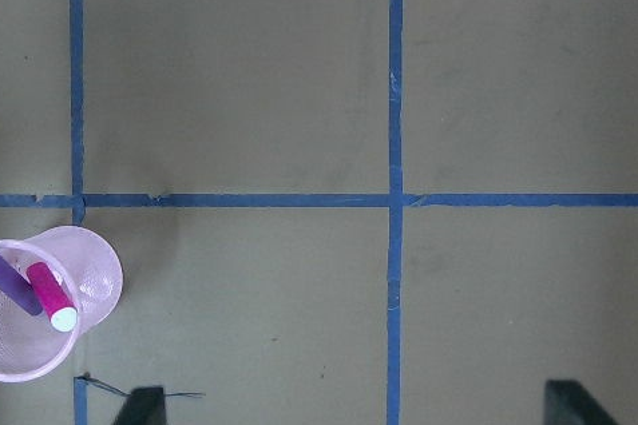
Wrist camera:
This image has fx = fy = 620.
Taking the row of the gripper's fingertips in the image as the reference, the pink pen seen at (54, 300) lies above it.
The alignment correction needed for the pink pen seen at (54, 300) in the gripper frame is 0.169 meters left and 0.046 meters down.
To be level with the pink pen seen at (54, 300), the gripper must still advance 0.224 meters.
